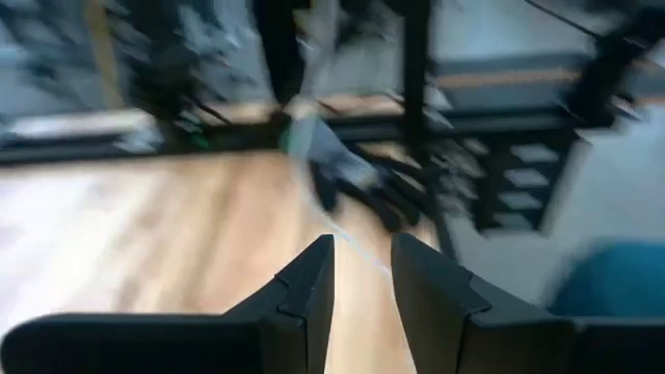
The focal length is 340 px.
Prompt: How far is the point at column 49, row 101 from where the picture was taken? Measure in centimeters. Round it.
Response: 289

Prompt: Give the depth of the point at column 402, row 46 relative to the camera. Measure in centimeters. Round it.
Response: 40

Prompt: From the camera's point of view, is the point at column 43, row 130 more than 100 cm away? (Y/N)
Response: N

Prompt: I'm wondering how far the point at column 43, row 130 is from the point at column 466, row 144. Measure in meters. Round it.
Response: 0.76

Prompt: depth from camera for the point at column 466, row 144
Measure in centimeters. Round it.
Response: 48

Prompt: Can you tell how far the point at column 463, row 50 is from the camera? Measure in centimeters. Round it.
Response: 274

